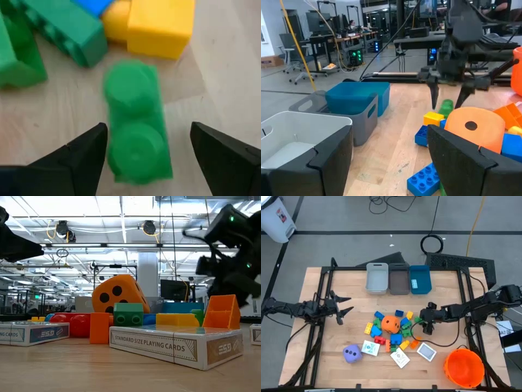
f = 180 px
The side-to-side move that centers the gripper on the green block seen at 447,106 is 18cm to the right.
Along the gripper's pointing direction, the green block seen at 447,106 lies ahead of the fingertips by 31cm.
